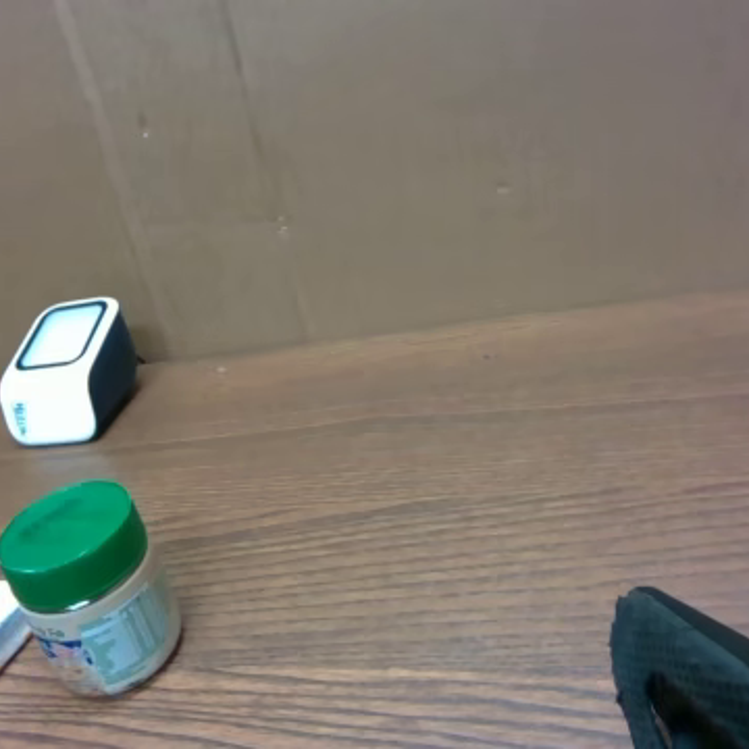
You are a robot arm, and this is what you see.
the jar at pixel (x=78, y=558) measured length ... 98 mm
